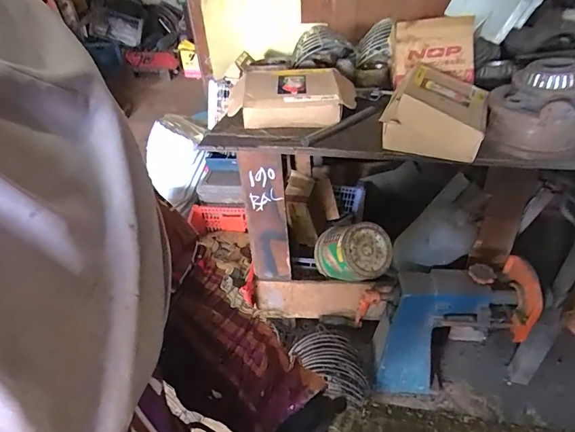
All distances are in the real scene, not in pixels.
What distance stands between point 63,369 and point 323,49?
1.447 m

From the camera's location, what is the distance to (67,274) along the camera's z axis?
6.94 inches

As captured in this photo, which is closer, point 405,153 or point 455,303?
point 405,153

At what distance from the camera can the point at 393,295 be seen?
112.7cm

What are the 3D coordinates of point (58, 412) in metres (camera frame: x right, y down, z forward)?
(-0.088, 0.076, 0.158)

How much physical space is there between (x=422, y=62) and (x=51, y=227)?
1.196 meters

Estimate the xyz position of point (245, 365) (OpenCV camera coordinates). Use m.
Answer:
(-0.034, 0.119, 0.325)

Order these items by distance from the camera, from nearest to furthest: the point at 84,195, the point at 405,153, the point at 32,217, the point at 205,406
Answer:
the point at 32,217
the point at 84,195
the point at 205,406
the point at 405,153

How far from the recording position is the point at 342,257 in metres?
1.245

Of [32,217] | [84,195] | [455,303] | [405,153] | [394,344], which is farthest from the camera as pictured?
[394,344]

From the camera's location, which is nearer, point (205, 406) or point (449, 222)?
point (205, 406)

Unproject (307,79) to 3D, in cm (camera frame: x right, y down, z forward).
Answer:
(5.6, -38.2, 114.6)

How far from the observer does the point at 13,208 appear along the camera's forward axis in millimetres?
154

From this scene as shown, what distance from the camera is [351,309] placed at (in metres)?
1.387

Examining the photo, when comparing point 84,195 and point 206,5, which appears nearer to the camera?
point 84,195

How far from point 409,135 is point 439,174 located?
732mm

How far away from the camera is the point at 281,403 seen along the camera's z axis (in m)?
0.310

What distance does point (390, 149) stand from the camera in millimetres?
1002

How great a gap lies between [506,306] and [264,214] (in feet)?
2.376

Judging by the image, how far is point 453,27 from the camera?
1.086 meters

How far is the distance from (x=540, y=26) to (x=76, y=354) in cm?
172.2

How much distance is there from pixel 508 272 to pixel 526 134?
0.432m

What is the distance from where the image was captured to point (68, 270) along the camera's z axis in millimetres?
177
